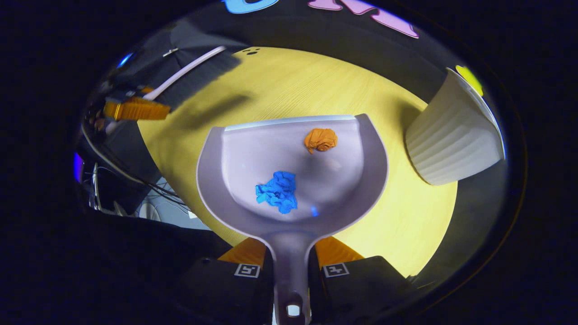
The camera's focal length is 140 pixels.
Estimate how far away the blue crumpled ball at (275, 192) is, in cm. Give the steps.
Real size ~ 4.3 cm
Opposite edges: (255, 194), (294, 191)
Size in pixels = sqrt((294 - 255)**2 + (194 - 191)**2) = 39 px
Distance = focal length * real size / size in pixels = 140 * 4.3 / 39 = 15.4 cm
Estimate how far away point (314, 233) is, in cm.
11.5
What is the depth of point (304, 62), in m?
0.292
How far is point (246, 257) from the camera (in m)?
0.083
